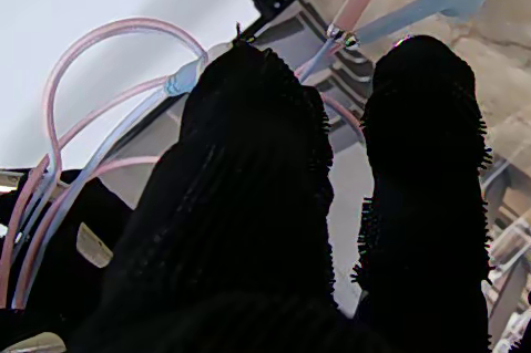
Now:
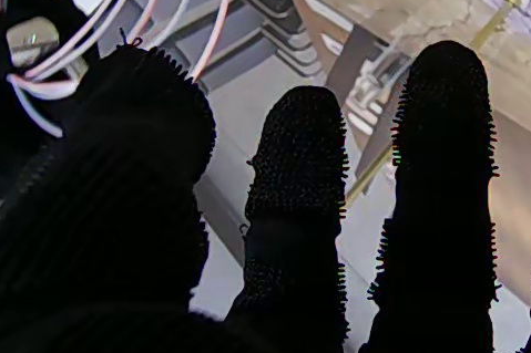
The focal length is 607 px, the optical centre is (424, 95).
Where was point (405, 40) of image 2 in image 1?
[509, 146]
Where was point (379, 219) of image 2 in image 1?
hidden
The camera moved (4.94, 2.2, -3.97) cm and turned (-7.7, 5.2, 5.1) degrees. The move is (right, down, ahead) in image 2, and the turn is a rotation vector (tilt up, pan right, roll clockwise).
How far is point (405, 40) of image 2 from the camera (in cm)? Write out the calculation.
Match in image 1: (509, 146)
Lens distortion: small
Without the rotation = (509, 146) rotated by (7.7, -5.2, -5.1) degrees = (454, 59)
Disparity in x = 454 - 405 = 49 px
Pixels from centre = 454 - 424 = 30 px
Depth = (focal length * move right - pixels from centre * move ahead) / disparity = (607 * 4.94 - 30 * (-3.97)) / 49 = (2998.58 - (-119.1)) / 49 = 3117.68 / 49 = 63.6 cm
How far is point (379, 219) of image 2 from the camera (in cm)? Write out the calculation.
Match in image 1: hidden, so can't triangulate
Depth ≈ 64.3 cm
